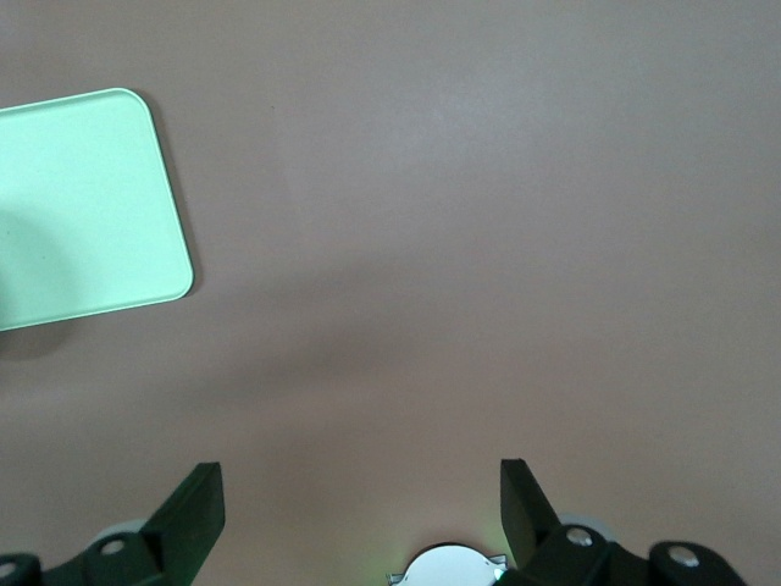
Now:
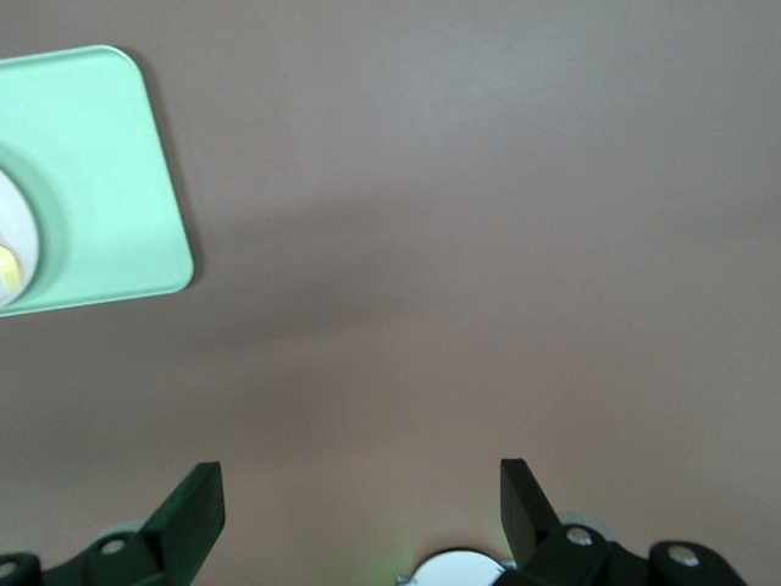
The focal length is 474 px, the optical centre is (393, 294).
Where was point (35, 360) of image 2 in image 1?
[51, 371]
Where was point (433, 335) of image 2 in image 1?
[412, 333]
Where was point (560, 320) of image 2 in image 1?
[526, 315]
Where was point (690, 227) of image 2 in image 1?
[633, 225]
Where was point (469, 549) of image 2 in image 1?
[457, 544]
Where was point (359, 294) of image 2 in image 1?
[343, 298]
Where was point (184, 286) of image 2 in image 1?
[187, 296]
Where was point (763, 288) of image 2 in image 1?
[706, 278]
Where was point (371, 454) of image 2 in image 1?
[361, 451]
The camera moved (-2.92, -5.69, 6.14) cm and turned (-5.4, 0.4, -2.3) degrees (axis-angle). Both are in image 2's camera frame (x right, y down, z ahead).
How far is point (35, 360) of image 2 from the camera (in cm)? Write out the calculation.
Same point in image 1: (51, 371)
Lens distortion: small
Without the rotation = (51, 371) rotated by (5.4, -0.4, 2.3) degrees = (47, 312)
Parallax in y = 312 − 360 = -48 px
Pixels from centre = 312 − 294 = 18 px
Depth = (focal length × move down − pixels from centre × move ahead) ÷ parallax = (474 × (-5.69) − 18 × 6.14) ÷ (-48) = (-2697.06 − 110.52) ÷ (-48) = -2807.58 ÷ (-48) = 58.5 cm
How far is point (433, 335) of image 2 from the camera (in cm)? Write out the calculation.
Same point in image 1: (412, 333)
Lens distortion: small
Without the rotation = (412, 333) rotated by (5.4, -0.4, 2.3) degrees = (408, 289)
Parallax in y = 289 − 335 = -46 px
Pixels from centre = 289 − 294 = -5 px
Depth = (focal length × move down − pixels from centre × move ahead) ÷ parallax = (474 × (-5.69) − (-5) × 6.14) ÷ (-46) = (-2697.06 − (-30.7)) ÷ (-46) = -2666.36 ÷ (-46) = 58.0 cm
